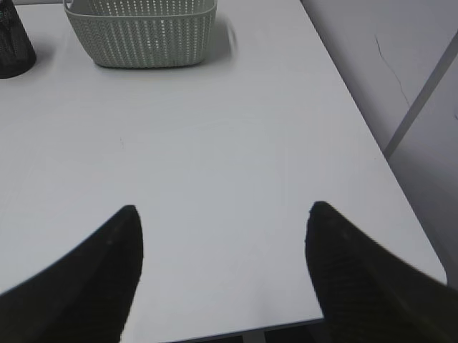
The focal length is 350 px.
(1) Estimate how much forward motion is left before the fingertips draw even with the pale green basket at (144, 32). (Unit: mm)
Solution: about 382 millimeters
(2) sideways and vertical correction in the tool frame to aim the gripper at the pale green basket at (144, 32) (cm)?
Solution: 9.8 centimeters left, then 3.3 centimeters up
